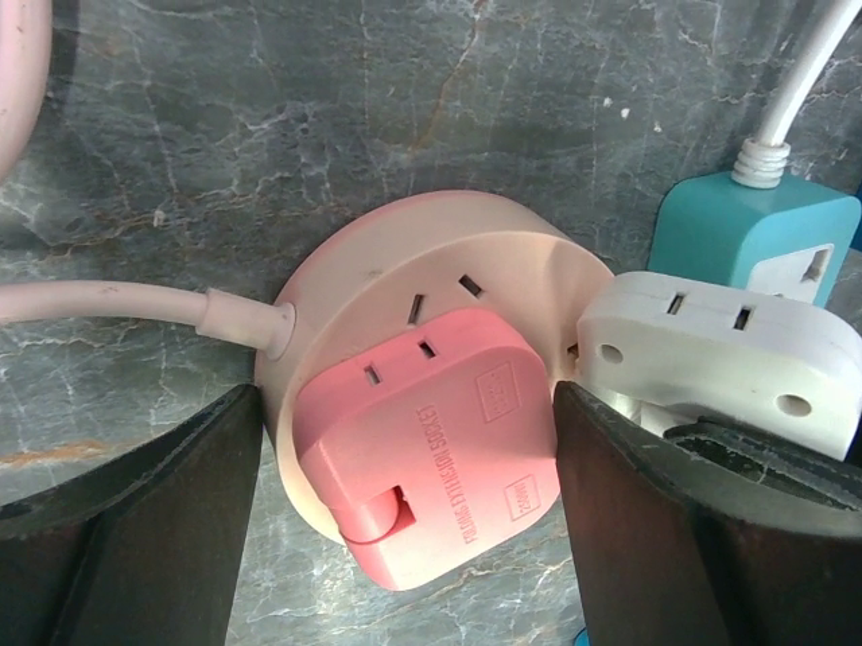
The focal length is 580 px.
### In the camera image, if the gripper moves a little to the right, is it moving toward or away from the blue cube socket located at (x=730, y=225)? Format: JSON
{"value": "toward"}

### Which answer, left or right, is the mistaken side of the gripper where the blue cube socket sits in the camera view? Format: JSON
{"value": "left"}

